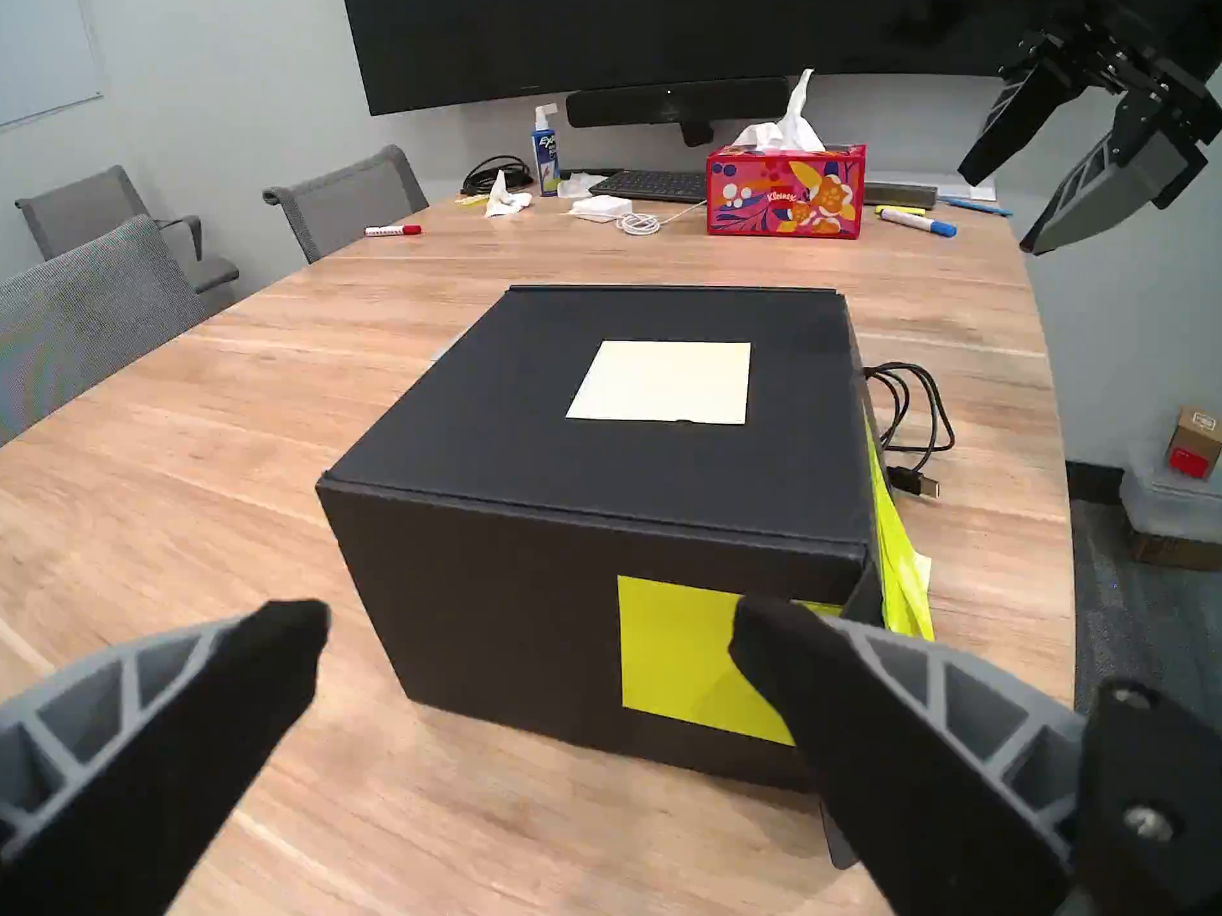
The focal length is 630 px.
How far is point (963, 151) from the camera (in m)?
1.124
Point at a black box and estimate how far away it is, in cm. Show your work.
Location: (530, 550)
Opposite edges: (334, 532), (875, 539)
Size in pixels = sqrt((875 - 334)**2 + (539 - 532)**2) = 541 px
Actual size ~ 20.8 cm
Distance from the camera = focal length * actual size / size in pixels = 630 * 20.8 / 541 = 24.2 cm
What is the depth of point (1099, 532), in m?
1.280
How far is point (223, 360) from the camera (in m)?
0.809
